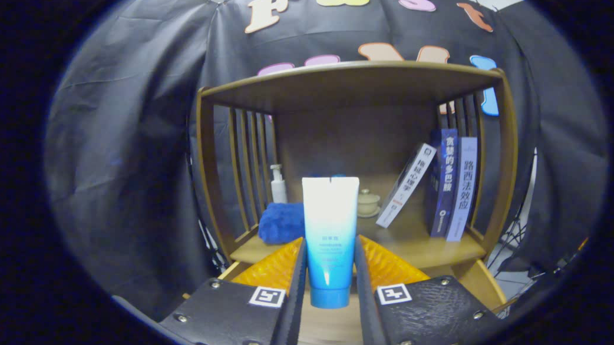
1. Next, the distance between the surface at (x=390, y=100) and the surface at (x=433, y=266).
It comes to 48.9 cm.
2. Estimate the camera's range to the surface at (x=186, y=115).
About 68.0 cm from the camera.
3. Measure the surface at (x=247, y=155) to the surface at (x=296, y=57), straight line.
Straight line: 47.3 cm.
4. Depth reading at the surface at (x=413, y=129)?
The surface at (x=413, y=129) sits about 53.4 cm away.
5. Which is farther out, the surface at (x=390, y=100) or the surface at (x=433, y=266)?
The farther one is the surface at (x=390, y=100).
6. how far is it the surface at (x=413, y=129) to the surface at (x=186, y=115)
The distance is about 88.3 cm.
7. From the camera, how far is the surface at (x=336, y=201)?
Its depth is about 12.7 cm.
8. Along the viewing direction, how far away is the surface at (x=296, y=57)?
Looks like 60.6 cm.
